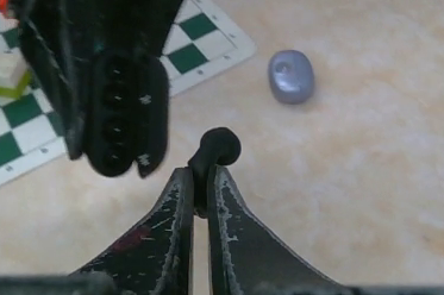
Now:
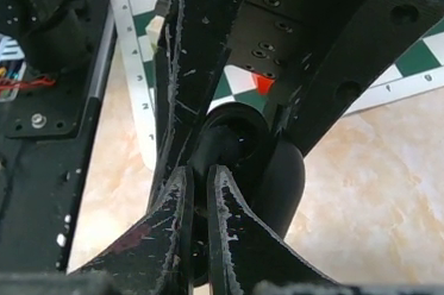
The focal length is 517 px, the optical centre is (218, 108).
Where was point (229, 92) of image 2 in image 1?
[40, 110]
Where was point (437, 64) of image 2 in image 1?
[205, 60]
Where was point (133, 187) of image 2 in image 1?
out of view
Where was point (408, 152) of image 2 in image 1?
[190, 133]
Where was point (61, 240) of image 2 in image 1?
out of view
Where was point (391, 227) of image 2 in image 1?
hidden
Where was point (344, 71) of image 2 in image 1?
moved
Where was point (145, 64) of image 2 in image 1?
out of view
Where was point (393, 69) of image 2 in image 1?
[173, 70]
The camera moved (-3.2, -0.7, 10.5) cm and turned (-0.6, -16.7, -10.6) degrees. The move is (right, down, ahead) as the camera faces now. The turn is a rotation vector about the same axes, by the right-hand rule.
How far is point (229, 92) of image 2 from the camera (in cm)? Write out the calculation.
In image 1: (40, 110)
Lens distortion: small
Without the rotation = (40, 110) rotated by (0.6, 16.7, 10.6) degrees = (199, 87)
Disparity in x = 199 - 229 = -30 px
Pixels from centre = 199 - 218 = -19 px
Depth = (focal length × move right - pixels from centre × move ahead) / disparity = (517 × (-3.2) - (-19) × 10.5) / (-30) = (-1654.4 - (-199.5)) / (-30) = -1454.9 / (-30) = 48.5 cm
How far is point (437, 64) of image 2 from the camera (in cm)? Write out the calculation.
In image 1: (205, 60)
Lens distortion: small
Without the rotation = (205, 60) rotated by (0.6, 16.7, 10.6) degrees = (368, 65)
Disparity in x = 368 - 437 = -69 px
Pixels from centre = 368 - 218 = 150 px
Depth = (focal length × move right - pixels from centre × move ahead) / disparity = (517 × (-3.2) - 150 × 10.5) / (-69) = (-1654.4 - 1575) / (-69) = -3229.4 / (-69) = 46.8 cm
